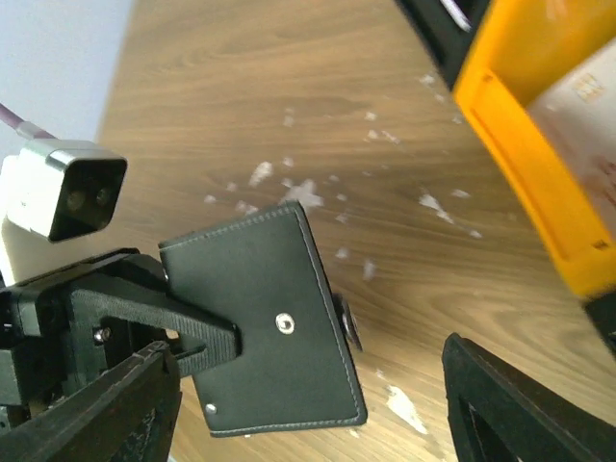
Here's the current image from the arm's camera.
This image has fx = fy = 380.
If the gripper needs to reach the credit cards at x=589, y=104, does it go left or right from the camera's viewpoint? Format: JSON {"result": "right"}
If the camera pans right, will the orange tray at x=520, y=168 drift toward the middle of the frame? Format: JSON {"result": "yes"}
